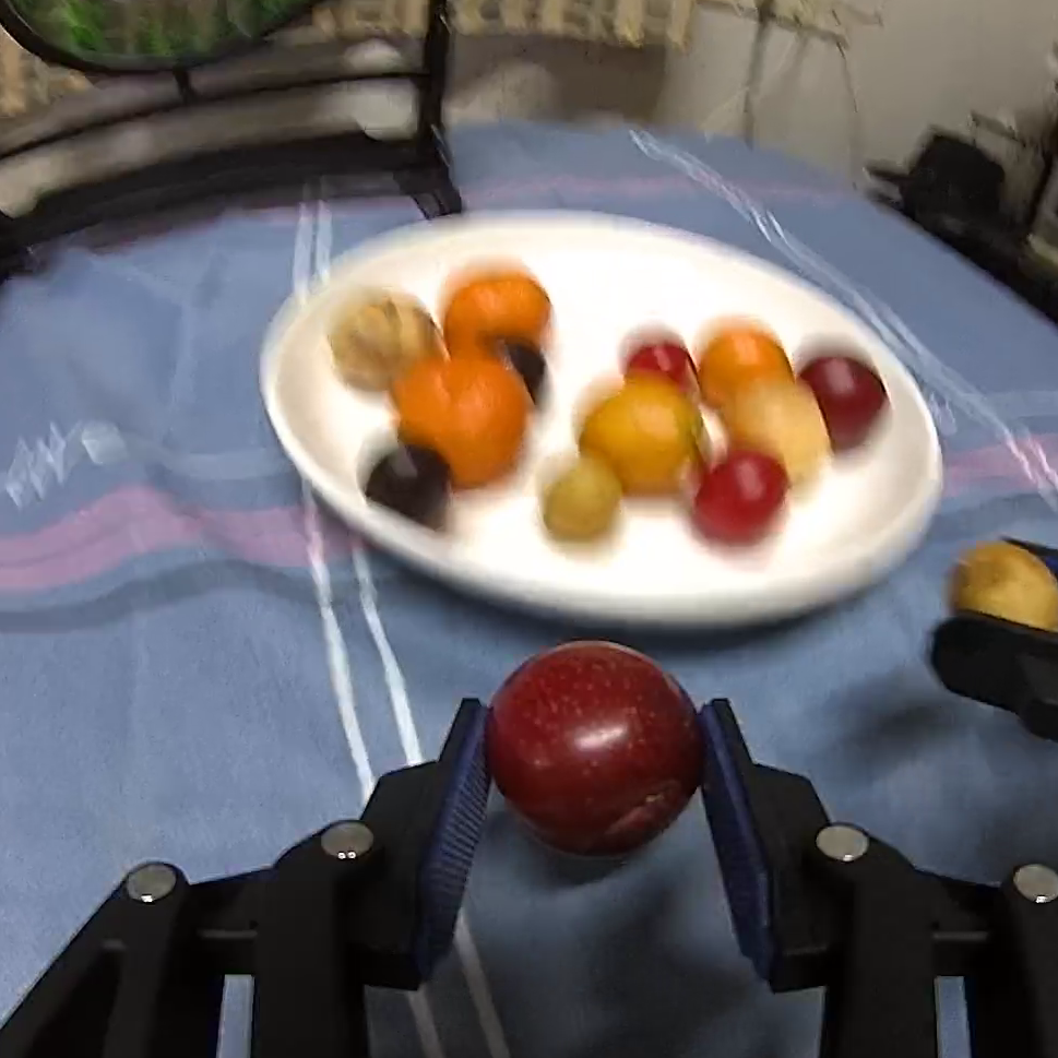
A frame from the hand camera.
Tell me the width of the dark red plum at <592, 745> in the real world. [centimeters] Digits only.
3.4
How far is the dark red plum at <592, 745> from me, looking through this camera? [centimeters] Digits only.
10.0
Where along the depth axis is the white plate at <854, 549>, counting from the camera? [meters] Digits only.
0.180
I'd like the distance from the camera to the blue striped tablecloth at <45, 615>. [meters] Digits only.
0.159
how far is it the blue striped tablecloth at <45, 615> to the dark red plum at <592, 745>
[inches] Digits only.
7.2
